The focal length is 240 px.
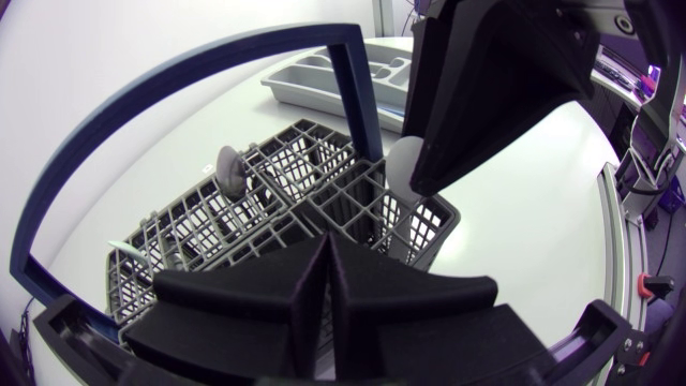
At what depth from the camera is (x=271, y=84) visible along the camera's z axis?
17.54 inches

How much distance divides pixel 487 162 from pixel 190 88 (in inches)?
26.73

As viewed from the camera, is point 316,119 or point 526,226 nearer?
point 526,226

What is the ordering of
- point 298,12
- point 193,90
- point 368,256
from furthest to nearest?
point 298,12 → point 193,90 → point 368,256

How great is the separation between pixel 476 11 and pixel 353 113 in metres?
0.091

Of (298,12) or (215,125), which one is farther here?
(298,12)

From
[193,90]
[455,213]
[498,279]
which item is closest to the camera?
[455,213]

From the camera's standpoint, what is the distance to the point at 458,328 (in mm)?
34

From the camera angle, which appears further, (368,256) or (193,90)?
(193,90)

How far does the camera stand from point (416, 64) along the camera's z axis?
4.51 inches

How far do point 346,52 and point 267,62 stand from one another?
721mm

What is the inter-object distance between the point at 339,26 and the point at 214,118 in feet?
1.659

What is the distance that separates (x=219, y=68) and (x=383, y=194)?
0.110 m

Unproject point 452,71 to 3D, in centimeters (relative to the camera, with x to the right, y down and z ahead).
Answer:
(3.9, -3.4, 6.7)

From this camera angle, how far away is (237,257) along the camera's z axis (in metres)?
0.120

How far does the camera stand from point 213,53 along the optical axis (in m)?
0.063

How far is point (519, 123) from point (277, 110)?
0.460 m

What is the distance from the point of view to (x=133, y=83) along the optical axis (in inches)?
2.09

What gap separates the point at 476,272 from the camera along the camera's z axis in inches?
7.77

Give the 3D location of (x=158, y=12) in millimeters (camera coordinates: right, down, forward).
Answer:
(-423, -393, 371)

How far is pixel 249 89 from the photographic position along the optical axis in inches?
23.20

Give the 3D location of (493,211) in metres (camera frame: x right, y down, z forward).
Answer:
(0.190, 0.044, 0.241)

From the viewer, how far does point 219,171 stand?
5.74 inches
